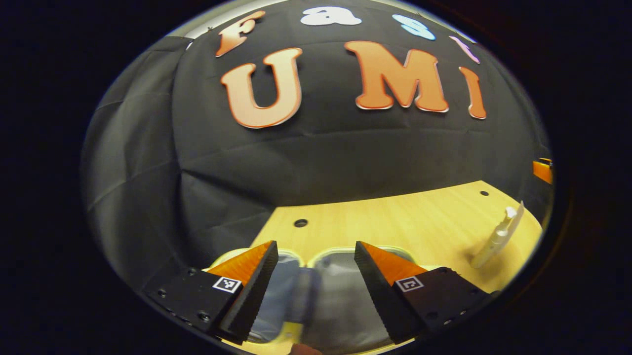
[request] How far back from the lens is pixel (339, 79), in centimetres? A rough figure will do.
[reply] Depth: 37 centimetres.
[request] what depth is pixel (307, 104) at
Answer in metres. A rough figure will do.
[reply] Around 0.42 metres.
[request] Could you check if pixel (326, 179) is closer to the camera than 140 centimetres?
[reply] yes
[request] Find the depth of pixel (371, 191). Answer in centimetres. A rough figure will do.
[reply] 58 centimetres, roughly.
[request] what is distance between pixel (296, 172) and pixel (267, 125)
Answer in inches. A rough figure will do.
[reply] Straight line: 8 inches.
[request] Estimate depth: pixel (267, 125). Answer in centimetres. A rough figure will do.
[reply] 46 centimetres, roughly.
